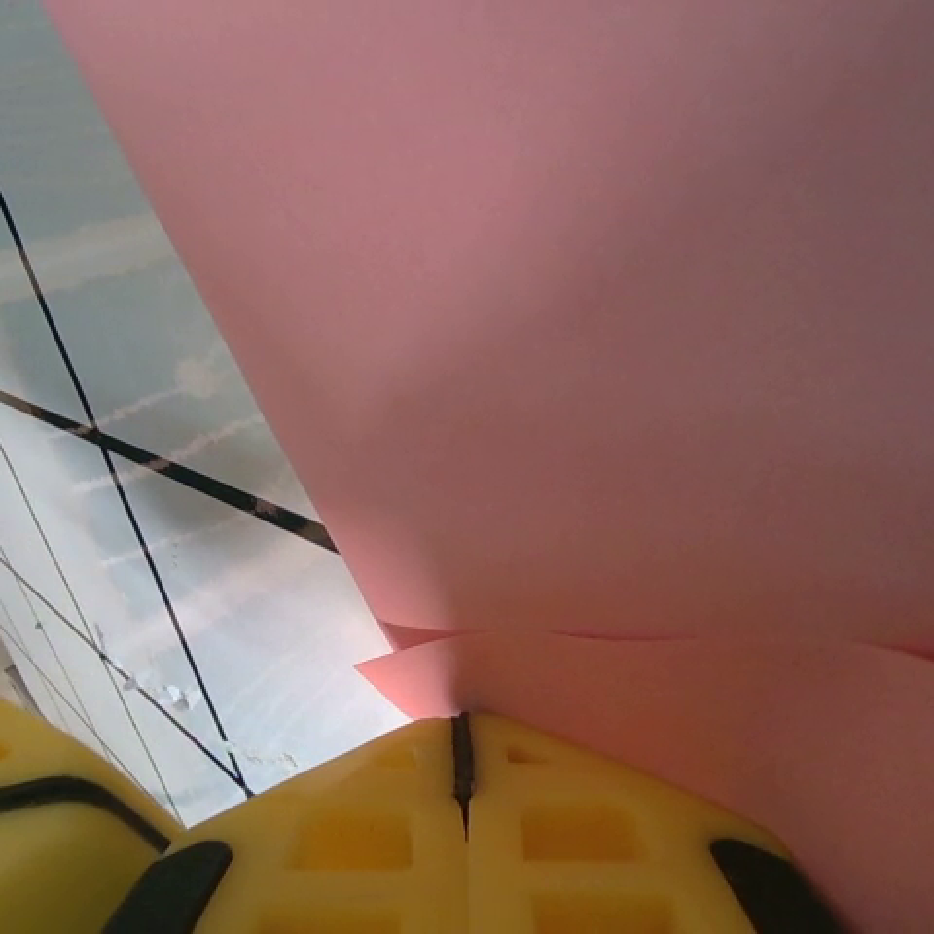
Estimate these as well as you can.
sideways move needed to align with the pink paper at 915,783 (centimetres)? It's 3.0 cm right.
